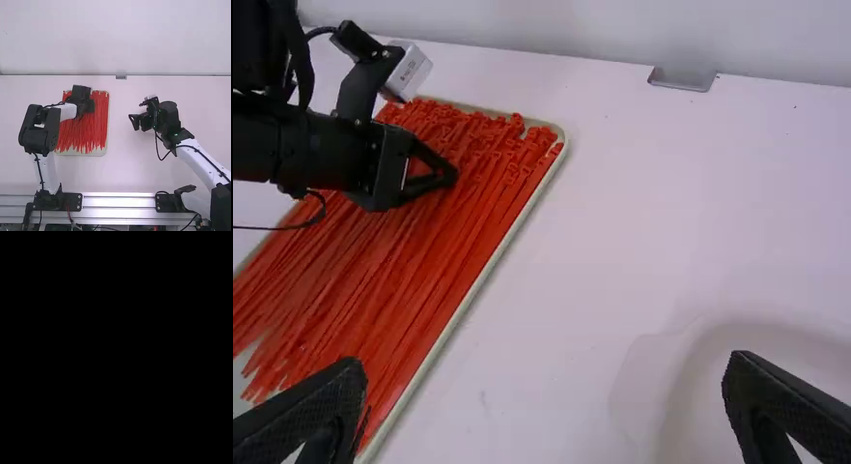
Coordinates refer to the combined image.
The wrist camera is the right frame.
Relative to the camera, the bracket located at (682, 80) is deeper than point (348, 421) by three hundred fourteen millimetres.
The camera is separated from point (428, 294) by three hundred twenty millimetres.
Point (561, 388) is at a depth of two hundred sixty-four millimetres.
From the bracket located at (682, 80) to point (301, 39) it is three hundred forty-five millimetres.
